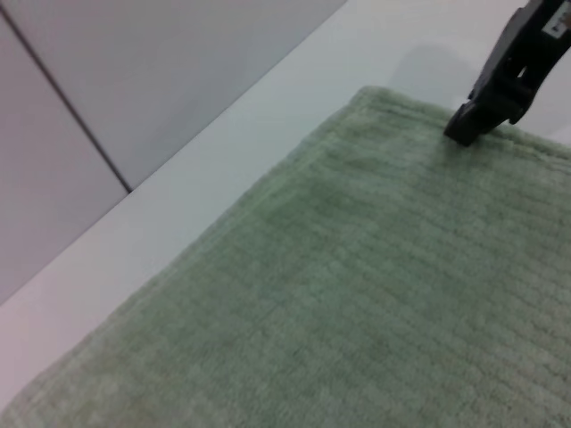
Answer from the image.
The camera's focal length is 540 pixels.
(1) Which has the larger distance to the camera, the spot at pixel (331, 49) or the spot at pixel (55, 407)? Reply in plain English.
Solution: It would be the spot at pixel (331, 49).
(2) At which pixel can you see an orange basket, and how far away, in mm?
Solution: I can't tell, because I don't see any orange basket.
